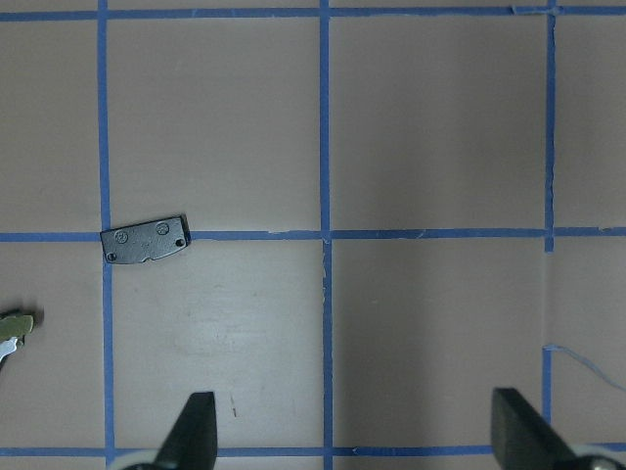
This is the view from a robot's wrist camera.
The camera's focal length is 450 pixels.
Is pixel x=128, y=98 nearer than 0.86 m to the camera or not? Answer: Yep
Work out how far pixel x=128, y=98 is from pixel x=191, y=15. (Unit: metres) Use a full sentence. Answer: The estimated distance from pixel x=191, y=15 to pixel x=128, y=98 is 0.112 m.
Estimate the camera's range to pixel x=191, y=15. (Unit: metres) Use a full sentence. Answer: The distance from the camera to pixel x=191, y=15 comes out to 0.487 m.
i need the depth for pixel x=116, y=154
(Unit: metres) Use a full sentence. Answer: Measured from the camera, pixel x=116, y=154 is 0.492 m away.
Work out how far pixel x=116, y=154 is from pixel x=601, y=87. (Unit: metres) Use a full sentence. Answer: As the crow flies, pixel x=116, y=154 to pixel x=601, y=87 is 0.529 m.
Could you estimate how far pixel x=259, y=279 is from the camera? (Unit: metres) Use a full sentence. Answer: The estimated depth of pixel x=259, y=279 from the camera is 0.496 m.
